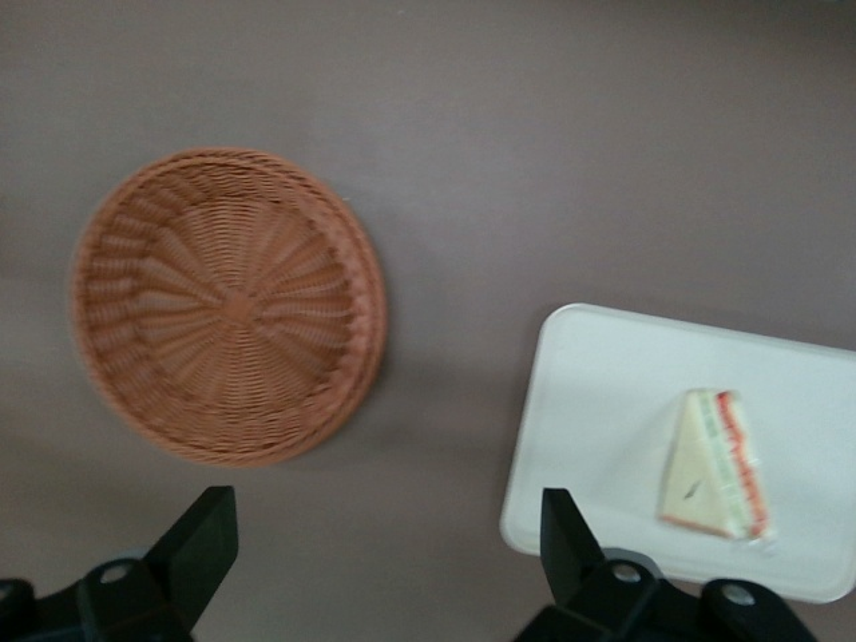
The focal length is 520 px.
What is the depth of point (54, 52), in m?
0.499
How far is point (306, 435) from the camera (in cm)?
48.6
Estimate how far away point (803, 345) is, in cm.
51.9
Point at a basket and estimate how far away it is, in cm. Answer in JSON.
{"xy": [230, 304], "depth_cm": 51.3}
